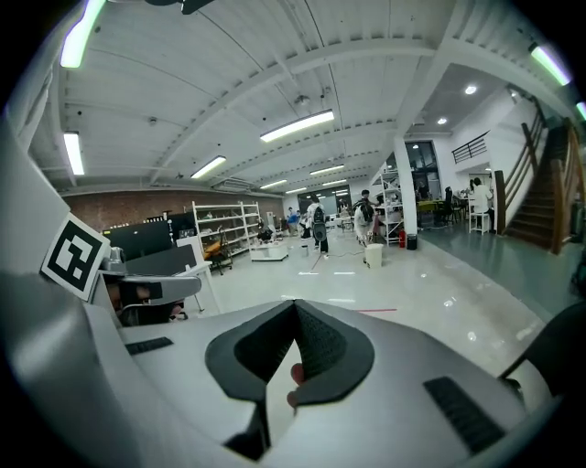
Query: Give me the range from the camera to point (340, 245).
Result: 4.11 metres
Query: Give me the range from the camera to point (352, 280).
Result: 2.04 metres
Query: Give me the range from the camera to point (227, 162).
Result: 3.38 metres
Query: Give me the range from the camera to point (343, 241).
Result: 4.44 metres
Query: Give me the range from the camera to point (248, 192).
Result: 5.47 metres
